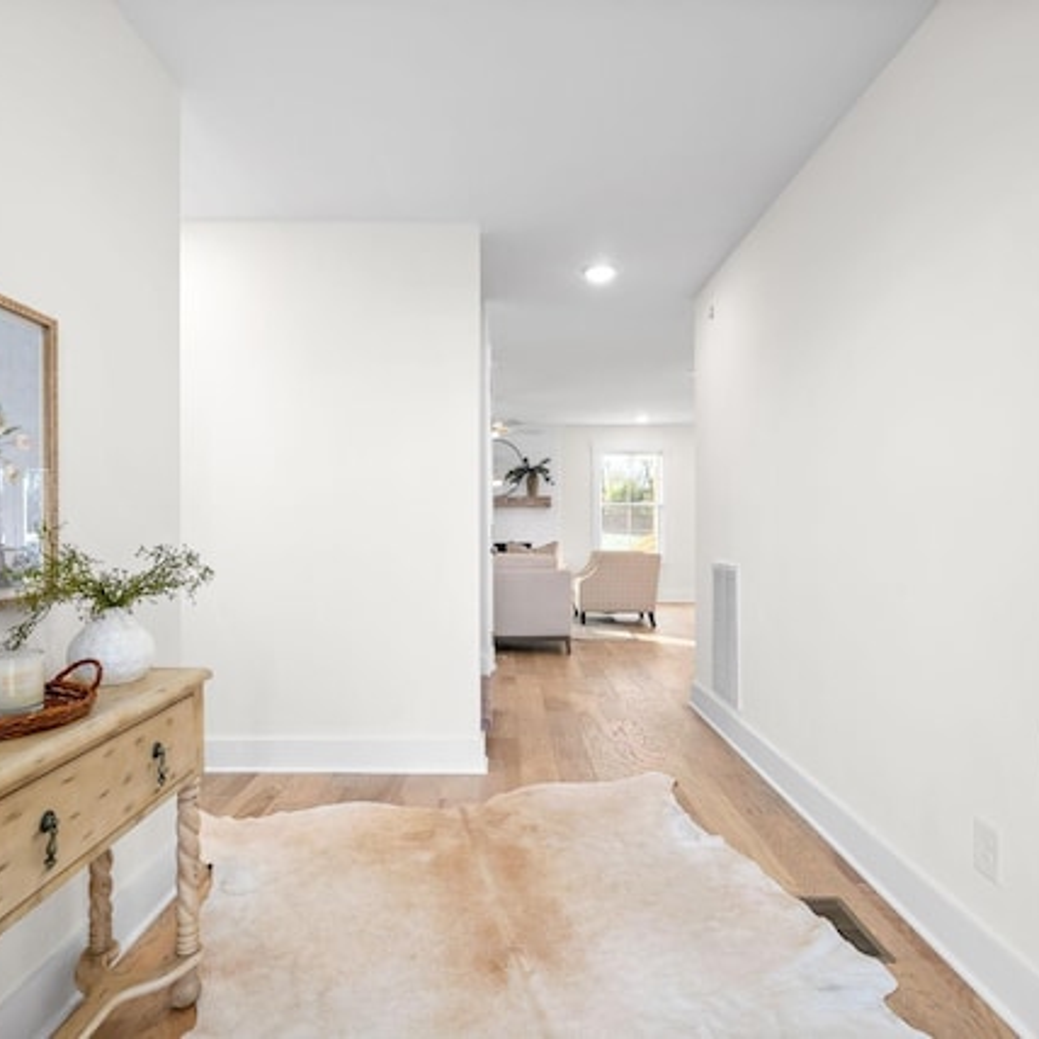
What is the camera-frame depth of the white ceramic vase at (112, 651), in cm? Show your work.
Edge pixels: (67, 651), (156, 651)
Real size parallel to the image plane ≈ 17.6 cm
Apparent size = 156 - 67 = 89 px
Focal length ≈ 790 px
Distance = focal length × real size / apparent size = 790 × 17.6 / 89 = 156.2 cm
